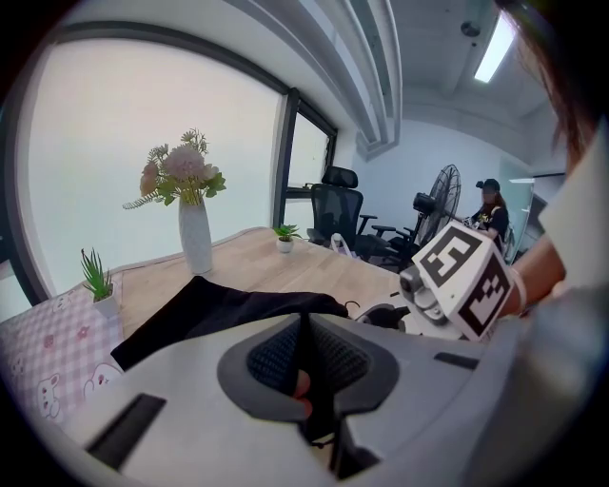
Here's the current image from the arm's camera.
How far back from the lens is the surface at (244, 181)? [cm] 94.5 centimeters
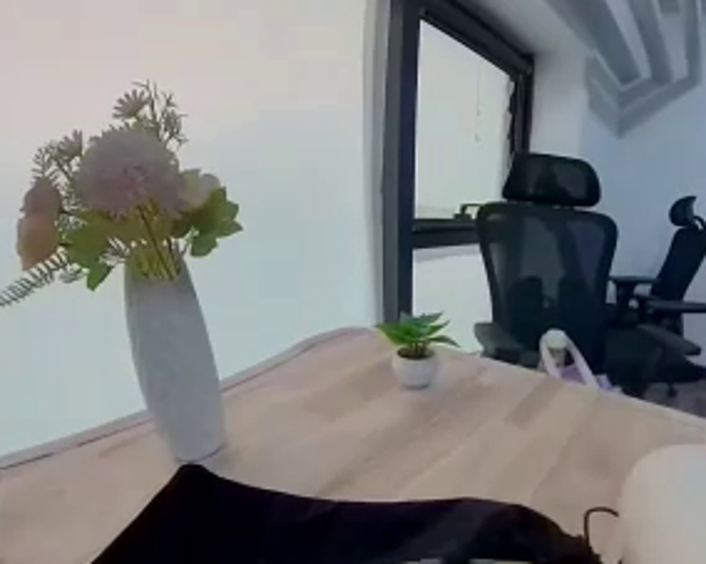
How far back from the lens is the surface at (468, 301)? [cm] 167.2 centimeters
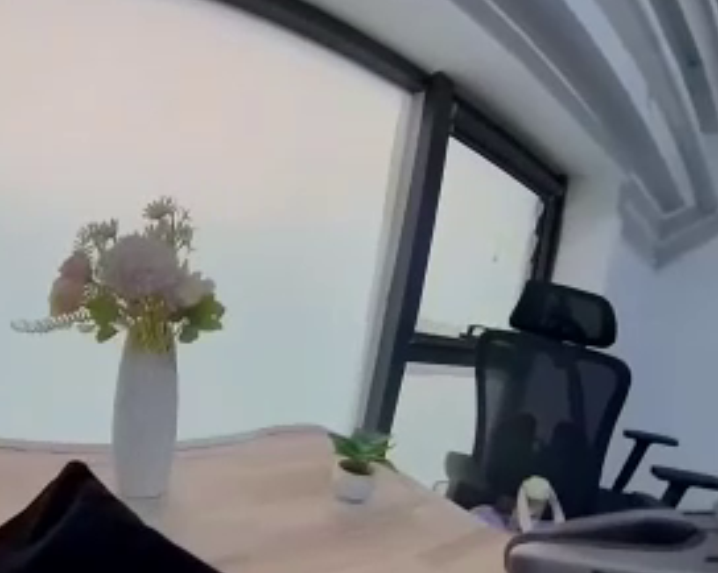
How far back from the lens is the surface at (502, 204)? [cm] 170.7 centimeters
